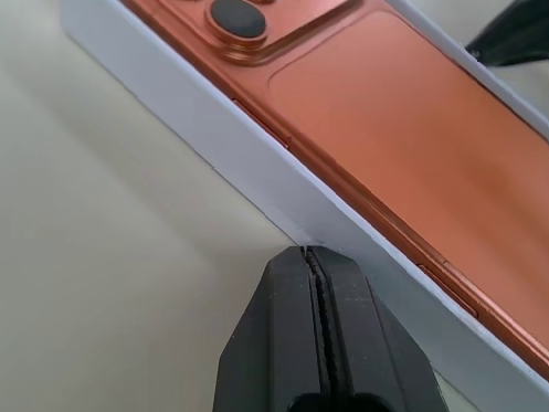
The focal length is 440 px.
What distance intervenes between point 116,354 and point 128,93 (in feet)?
0.220

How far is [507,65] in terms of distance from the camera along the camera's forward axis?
15.7 cm

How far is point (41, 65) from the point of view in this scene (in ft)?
0.359

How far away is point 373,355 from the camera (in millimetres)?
61

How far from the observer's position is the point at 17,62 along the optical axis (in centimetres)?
10.7

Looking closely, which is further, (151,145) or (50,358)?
(151,145)

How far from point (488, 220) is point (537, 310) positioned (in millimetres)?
23

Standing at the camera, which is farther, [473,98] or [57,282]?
[473,98]

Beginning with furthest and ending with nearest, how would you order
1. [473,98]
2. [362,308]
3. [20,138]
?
[473,98], [20,138], [362,308]

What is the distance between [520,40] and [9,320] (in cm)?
17.0

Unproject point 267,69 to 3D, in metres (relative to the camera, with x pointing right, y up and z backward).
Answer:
(-0.002, 0.033, -0.104)

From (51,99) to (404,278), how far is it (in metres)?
0.094

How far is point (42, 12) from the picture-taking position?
0.117 metres

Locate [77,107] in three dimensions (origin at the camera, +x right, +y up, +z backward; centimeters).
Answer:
(-4.9, 2.5, -10.8)

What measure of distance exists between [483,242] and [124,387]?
0.276 ft

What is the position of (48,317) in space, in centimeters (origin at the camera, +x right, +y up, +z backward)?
(-4.4, -2.2, -8.2)

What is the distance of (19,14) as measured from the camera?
11.4 cm

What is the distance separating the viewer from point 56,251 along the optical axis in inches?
3.53

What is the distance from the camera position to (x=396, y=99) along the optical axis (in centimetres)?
11.8

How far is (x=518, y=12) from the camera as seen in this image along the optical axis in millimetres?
146

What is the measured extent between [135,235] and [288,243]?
37 mm

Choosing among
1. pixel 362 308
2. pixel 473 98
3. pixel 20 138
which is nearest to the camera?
pixel 362 308

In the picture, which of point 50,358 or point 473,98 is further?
point 473,98
